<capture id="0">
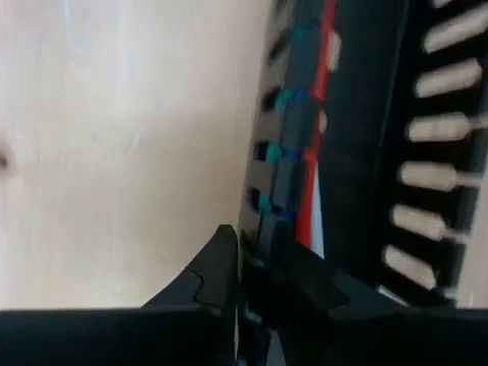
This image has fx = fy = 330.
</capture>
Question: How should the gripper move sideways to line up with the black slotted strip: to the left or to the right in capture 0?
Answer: Right.

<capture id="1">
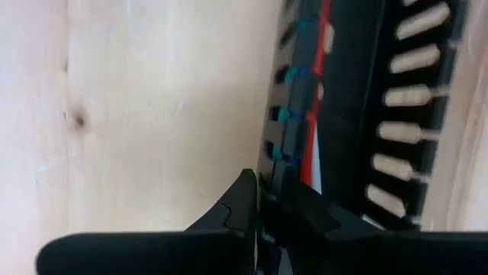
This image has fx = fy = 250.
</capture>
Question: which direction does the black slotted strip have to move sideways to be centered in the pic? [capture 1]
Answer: Left.

